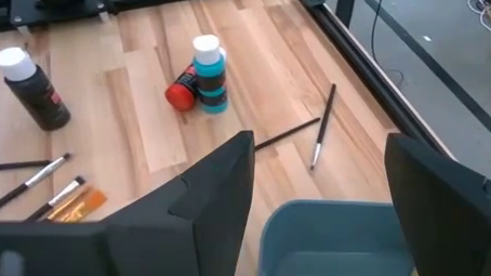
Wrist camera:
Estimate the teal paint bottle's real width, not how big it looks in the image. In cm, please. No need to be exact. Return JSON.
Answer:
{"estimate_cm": 3}
